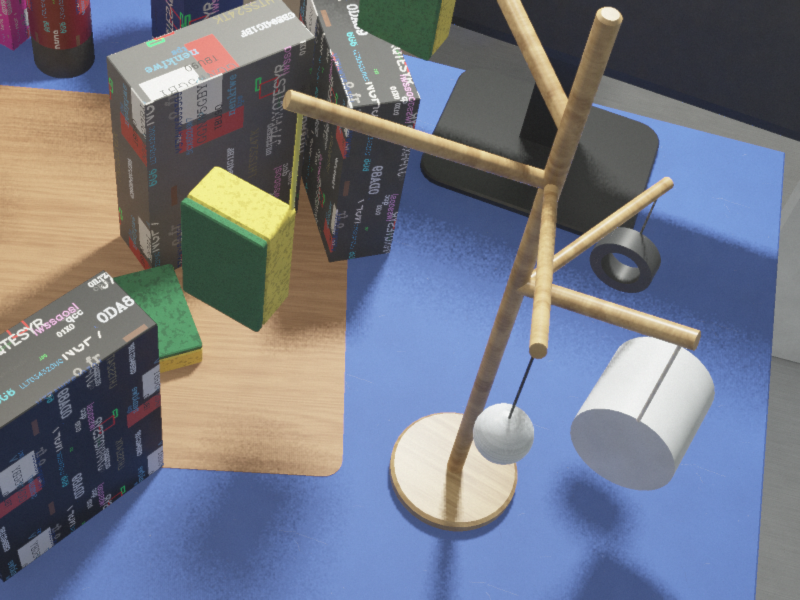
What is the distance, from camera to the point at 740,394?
3.857 feet

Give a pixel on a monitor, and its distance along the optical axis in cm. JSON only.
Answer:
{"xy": [649, 53], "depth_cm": 116.3}

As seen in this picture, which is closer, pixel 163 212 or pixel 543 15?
pixel 163 212

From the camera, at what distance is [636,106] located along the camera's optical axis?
8.840ft

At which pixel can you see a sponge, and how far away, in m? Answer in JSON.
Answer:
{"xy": [236, 248], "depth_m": 0.774}

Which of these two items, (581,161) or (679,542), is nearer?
(679,542)

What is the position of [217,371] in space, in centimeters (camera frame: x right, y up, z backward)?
(-15.8, -6.2, -111.8)

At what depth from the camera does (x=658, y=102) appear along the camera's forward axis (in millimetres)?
2710

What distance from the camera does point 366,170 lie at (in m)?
1.104

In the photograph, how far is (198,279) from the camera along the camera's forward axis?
2.700ft

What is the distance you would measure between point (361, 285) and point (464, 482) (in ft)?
0.729

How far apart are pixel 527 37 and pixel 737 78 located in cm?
45.5

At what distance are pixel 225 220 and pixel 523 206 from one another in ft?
1.780

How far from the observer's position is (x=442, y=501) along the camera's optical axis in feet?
3.475

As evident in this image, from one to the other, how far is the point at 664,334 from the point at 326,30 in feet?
1.398

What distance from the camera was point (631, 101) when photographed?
270.1 cm

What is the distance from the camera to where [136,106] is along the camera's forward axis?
99.6 centimetres

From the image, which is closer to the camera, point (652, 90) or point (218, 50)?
point (218, 50)

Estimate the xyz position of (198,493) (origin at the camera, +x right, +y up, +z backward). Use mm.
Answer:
(-164, -157, -1051)
